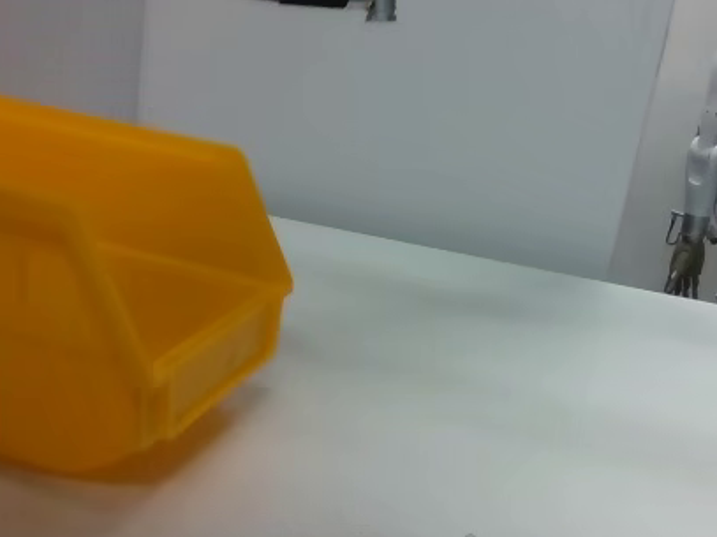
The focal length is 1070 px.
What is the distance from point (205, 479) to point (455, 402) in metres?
0.163

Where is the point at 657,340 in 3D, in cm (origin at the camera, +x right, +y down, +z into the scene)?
(19.7, 4.8, 70.5)

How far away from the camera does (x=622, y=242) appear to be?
255.4 cm

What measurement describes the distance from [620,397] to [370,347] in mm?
145

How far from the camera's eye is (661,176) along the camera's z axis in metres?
2.459

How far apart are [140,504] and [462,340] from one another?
279 millimetres

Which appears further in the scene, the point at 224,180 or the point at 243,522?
the point at 224,180

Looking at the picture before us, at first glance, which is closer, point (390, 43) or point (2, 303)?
point (2, 303)

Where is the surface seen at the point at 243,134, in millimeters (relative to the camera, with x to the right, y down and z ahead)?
(-93, -109, 879)

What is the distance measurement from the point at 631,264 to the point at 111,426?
2.266 meters

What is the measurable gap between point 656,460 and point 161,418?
0.256m

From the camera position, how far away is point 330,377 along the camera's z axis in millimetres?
576

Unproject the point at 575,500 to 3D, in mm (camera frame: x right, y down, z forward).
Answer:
(98, 105, 481)

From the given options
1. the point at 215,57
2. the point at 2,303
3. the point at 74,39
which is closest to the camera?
the point at 2,303

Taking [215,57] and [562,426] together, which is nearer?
[562,426]

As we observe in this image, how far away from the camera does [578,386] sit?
0.610m

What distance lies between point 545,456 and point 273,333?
0.476 ft

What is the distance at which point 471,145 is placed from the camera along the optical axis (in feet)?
2.764

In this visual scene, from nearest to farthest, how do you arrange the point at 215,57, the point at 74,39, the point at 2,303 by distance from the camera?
1. the point at 2,303
2. the point at 74,39
3. the point at 215,57

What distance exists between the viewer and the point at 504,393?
58.7 cm

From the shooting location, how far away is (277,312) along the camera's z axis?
0.514 metres

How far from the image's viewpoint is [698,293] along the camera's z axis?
2.432m

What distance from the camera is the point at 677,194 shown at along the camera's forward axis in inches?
95.60
